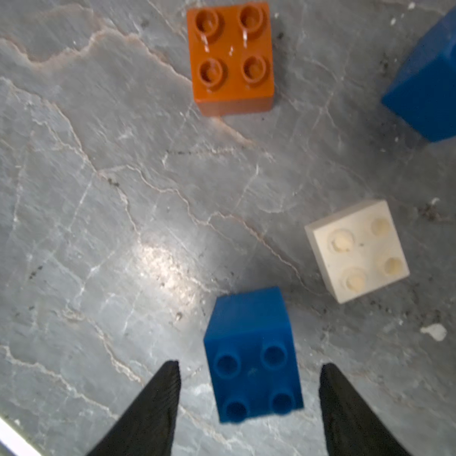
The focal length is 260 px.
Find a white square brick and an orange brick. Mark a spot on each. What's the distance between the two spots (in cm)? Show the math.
White square brick: at (354, 238), depth ≈ 10.1 cm
Orange brick: at (230, 32), depth ≈ 9.2 cm
Gap in the image plane ≈ 8.4 cm
Depth gap = 10.1 - 9.2 = 0.9 cm
Distance = √(gap in the image plane² + depth gap²) = √(8.4² + 0.9²) = 8.4 cm
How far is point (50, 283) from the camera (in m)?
0.120
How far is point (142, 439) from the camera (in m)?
0.064
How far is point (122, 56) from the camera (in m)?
0.109
